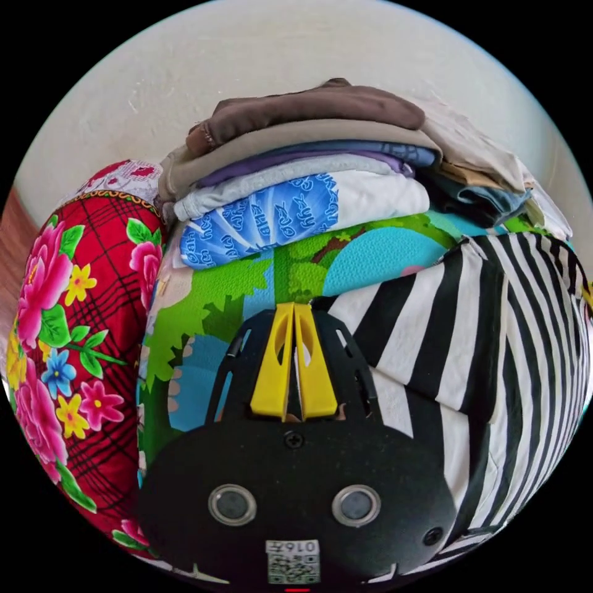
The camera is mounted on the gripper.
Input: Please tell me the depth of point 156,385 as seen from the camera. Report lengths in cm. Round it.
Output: 18
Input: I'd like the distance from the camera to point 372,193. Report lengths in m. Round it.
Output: 0.19
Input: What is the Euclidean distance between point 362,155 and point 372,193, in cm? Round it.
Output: 6
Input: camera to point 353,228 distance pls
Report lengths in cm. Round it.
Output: 24
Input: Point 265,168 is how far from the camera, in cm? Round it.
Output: 18
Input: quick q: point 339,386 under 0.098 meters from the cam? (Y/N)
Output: Y.
